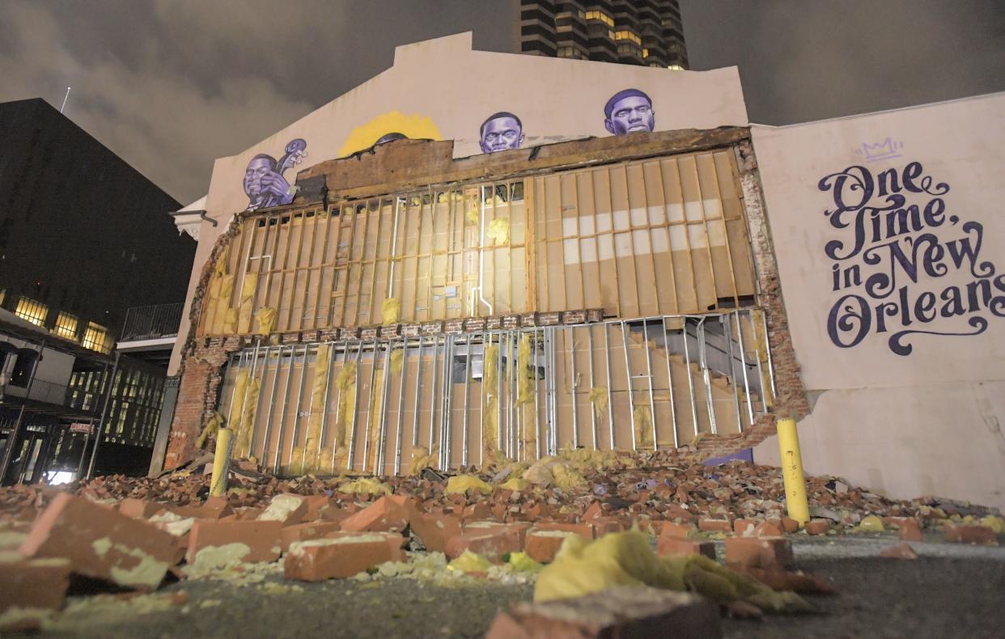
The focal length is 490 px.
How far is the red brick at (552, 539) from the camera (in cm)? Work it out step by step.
Opposite edges: (530, 557), (591, 524)
Real span ≈ 36.6 cm
Apparent span = √((591 − 530)² + (557 − 524)²) = 69 px
Distance = focal length × real span / apparent span = 490 × 36.6 / 69 = 259.9 cm
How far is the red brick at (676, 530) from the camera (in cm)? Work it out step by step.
Opposite edges: (660, 527), (695, 533)
Real span ≈ 24.8 cm
Apparent span = √((695 − 660)² + (533 − 527)²) = 36 px
Distance = focal length × real span / apparent span = 490 × 24.8 / 36 = 337.6 cm
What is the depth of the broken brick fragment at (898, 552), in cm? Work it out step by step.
Opposite edges: (879, 553), (918, 554)
Real span ≈ 22.7 cm
Apparent span = √((918 − 879)² + (554 − 553)²) = 39 px
Distance = focal length × real span / apparent span = 490 × 22.7 / 39 = 285.2 cm
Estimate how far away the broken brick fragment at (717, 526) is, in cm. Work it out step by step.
Opposite edges: (697, 524), (732, 526)
Real span ≈ 30.2 cm
Apparent span = √((732 − 697)² + (526 − 524)²) = 35 px
Distance = focal length × real span / apparent span = 490 × 30.2 / 35 = 422.8 cm
